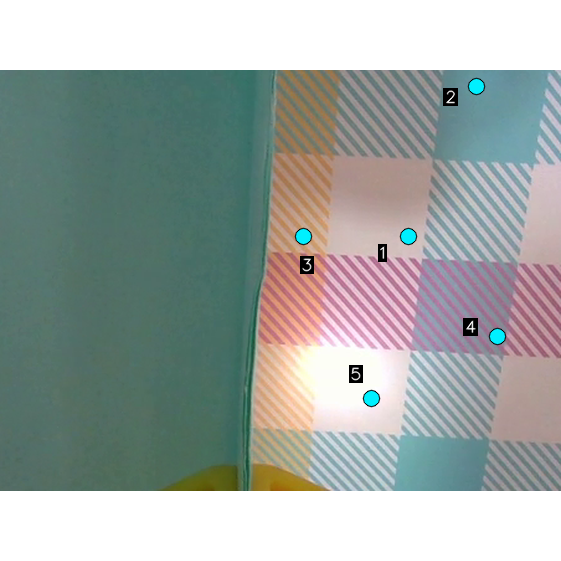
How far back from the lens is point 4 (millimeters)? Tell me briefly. 476 millimetres or so.
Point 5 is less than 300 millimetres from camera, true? No.
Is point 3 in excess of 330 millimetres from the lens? Yes.
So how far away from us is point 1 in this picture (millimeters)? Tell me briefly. Roughly 457 millimetres.
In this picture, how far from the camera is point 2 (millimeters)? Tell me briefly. It's about 440 millimetres away.
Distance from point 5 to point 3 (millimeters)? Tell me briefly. About 171 millimetres.
